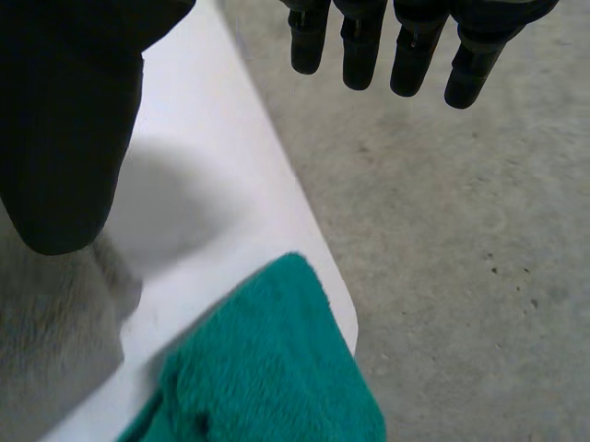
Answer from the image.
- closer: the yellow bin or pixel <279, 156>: not visible
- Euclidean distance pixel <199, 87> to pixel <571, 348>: 602 millimetres
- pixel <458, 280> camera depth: 530 millimetres
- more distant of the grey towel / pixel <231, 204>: pixel <231, 204>
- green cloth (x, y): <277, 368>
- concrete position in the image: <461, 230>
